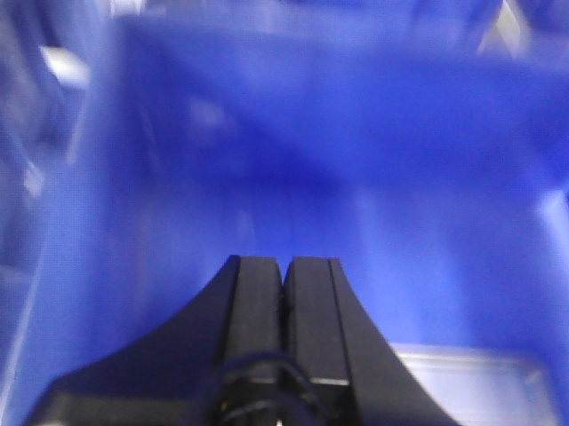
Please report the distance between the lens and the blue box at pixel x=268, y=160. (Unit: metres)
approximately 0.39 m
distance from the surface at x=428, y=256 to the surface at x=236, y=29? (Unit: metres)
approximately 0.26 m
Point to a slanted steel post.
I'd need a view that shows the slanted steel post, and this one doesn't.
